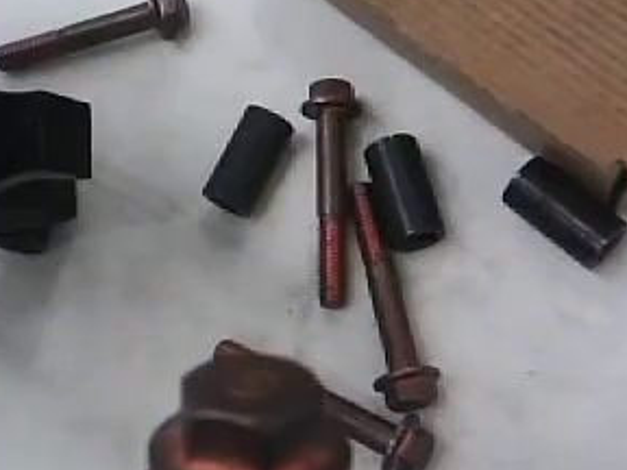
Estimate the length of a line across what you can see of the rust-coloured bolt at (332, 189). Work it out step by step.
True size ≈ 7.5 cm
Edge pixels: (332, 79), (332, 307)
Apparent size = 307 - 79 = 228 px
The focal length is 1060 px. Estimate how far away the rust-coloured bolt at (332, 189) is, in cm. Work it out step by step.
Depth = focal length * true size / apparent size = 1060 * 7.5 / 228 = 34.9 cm
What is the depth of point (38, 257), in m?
0.37
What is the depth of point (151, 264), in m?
0.36
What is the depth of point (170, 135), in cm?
37.1
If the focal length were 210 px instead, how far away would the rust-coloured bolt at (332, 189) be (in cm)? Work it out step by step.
Depth = focal length * true size / apparent size = 210 * 7.5 / 228 = 6.9 cm
